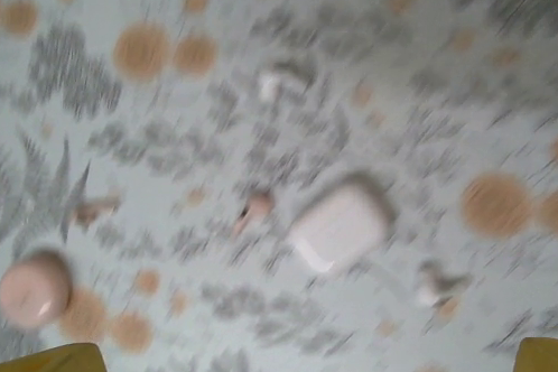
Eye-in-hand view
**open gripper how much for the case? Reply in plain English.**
roughly 0.045m

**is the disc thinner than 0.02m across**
No

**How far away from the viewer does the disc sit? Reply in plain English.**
The depth is 0.306m.

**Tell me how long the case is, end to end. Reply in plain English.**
I'd say 0.067m.

